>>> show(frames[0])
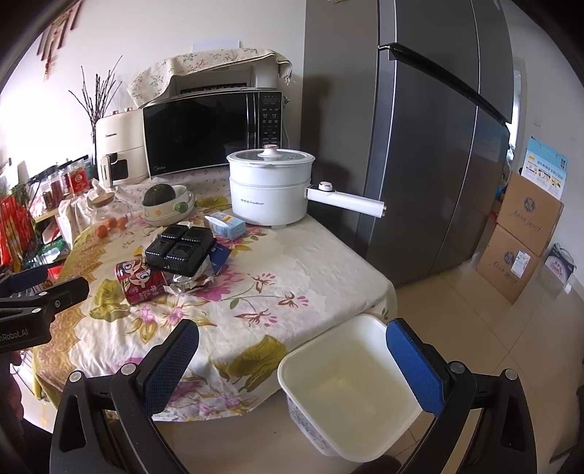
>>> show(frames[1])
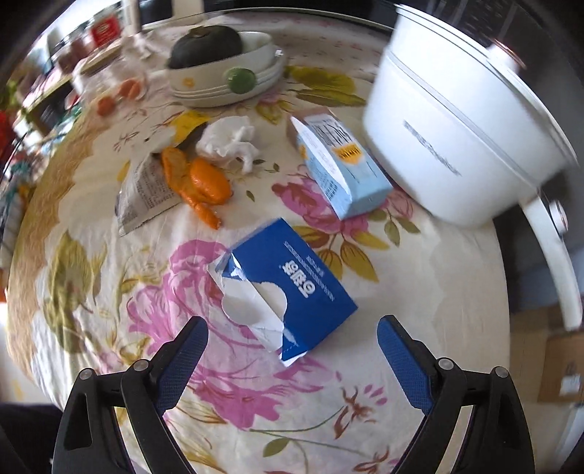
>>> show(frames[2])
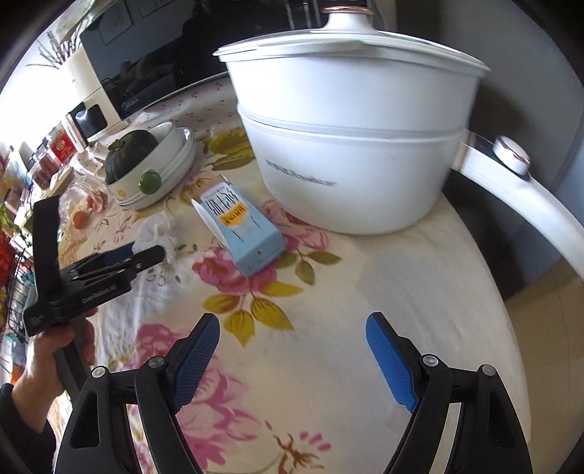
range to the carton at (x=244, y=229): 192mm
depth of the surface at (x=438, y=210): 215mm
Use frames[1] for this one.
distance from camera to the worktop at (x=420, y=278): 186mm
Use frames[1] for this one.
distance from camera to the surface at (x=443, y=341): 167mm
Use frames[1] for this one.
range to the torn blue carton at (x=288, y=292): 148mm
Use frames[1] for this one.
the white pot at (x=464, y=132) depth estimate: 109mm
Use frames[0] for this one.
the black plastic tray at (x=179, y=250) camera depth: 350mm
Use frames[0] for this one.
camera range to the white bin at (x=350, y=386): 500mm
